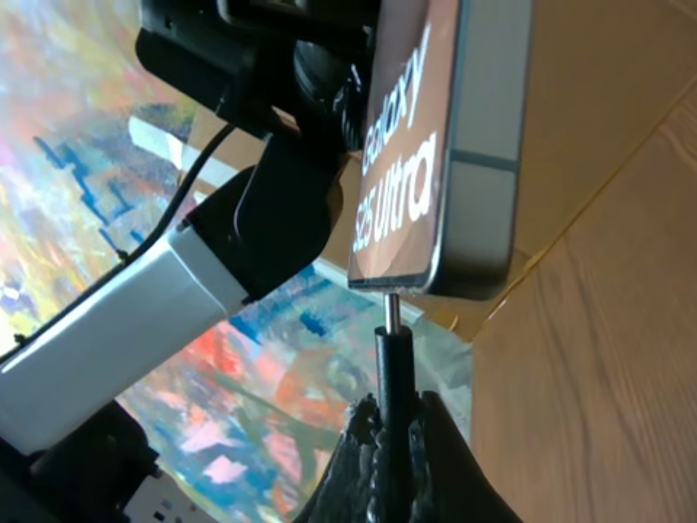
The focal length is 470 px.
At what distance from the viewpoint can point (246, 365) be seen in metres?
1.056

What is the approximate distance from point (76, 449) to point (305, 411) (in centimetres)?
80.6

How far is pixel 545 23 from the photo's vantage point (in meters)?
0.581

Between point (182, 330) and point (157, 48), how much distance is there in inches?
5.53

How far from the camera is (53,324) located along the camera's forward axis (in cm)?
27.3

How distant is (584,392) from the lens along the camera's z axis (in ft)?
1.585

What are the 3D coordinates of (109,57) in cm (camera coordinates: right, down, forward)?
(-37.0, -31.8, 75.9)

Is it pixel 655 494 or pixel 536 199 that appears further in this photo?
pixel 536 199

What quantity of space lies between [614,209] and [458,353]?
414 millimetres

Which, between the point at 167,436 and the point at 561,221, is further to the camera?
the point at 167,436

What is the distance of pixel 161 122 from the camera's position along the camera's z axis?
2.606ft

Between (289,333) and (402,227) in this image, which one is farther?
(289,333)

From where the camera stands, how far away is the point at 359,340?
0.943 m

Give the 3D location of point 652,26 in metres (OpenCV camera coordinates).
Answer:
(0.379, -0.292, 0.551)

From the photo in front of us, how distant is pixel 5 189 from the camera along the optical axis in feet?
3.076

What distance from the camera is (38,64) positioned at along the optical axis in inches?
31.33

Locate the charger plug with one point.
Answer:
(391, 356)

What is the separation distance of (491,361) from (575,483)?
311 millimetres
